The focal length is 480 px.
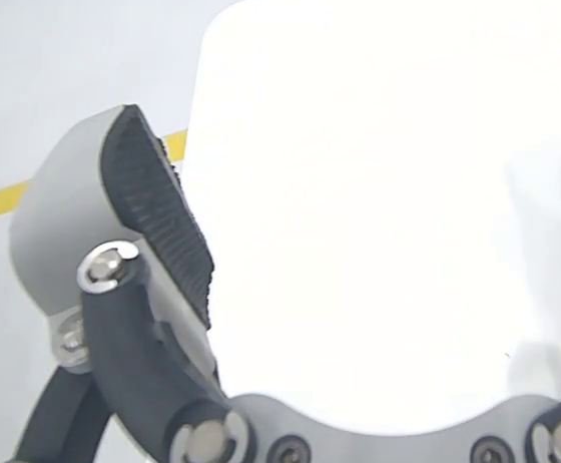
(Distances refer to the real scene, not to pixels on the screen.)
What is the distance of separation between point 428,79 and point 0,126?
1.97 meters

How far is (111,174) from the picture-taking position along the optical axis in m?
0.10

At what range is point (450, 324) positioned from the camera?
1.164 feet

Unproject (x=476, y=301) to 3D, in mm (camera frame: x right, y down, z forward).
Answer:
(142, 54, 348)

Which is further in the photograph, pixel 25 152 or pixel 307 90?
pixel 25 152

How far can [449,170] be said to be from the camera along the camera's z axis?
15.19 inches

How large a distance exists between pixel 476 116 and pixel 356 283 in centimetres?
17.4

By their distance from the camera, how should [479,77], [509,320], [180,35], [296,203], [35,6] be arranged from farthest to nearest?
[35,6] → [180,35] → [296,203] → [479,77] → [509,320]

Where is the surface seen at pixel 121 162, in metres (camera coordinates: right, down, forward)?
(-0.030, -0.013, 0.099)

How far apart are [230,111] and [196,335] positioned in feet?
1.51

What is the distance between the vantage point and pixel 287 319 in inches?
16.73

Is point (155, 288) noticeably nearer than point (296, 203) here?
Yes

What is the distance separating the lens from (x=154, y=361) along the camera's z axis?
77 mm

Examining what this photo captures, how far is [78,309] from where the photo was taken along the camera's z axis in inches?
3.69

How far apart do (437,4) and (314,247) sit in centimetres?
27.3

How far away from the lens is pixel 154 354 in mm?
78

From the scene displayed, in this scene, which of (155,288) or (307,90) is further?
(307,90)

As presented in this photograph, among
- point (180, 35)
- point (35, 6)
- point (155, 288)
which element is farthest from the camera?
point (35, 6)

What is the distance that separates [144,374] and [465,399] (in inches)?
12.30

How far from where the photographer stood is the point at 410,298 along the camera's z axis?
37.6cm

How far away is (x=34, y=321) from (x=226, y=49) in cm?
117.7

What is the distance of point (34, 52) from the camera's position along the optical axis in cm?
208.2

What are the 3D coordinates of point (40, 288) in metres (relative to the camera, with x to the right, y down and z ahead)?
(-0.040, 0.009, 0.095)
